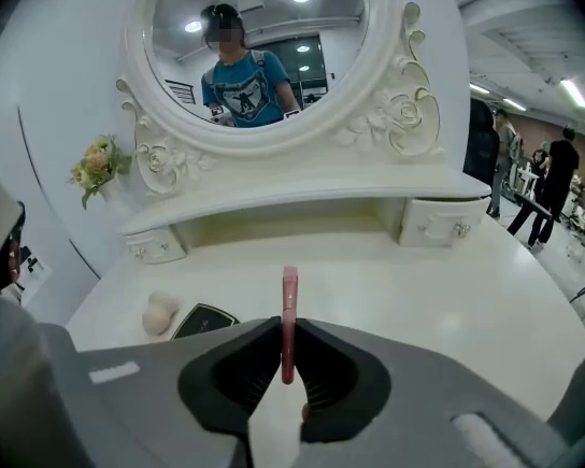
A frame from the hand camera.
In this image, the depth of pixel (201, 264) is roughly 26.6 centimeters.
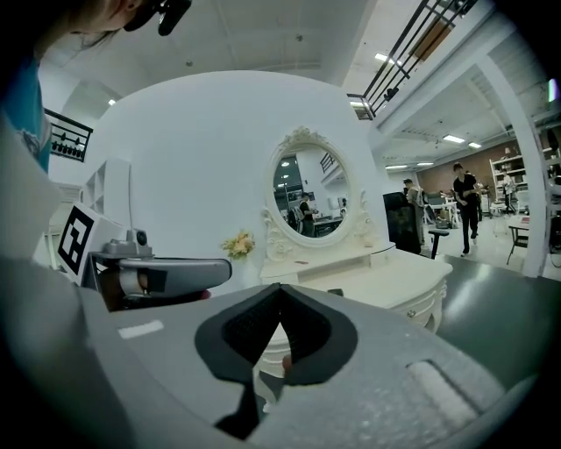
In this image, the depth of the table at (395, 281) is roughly 41.8 centimeters.
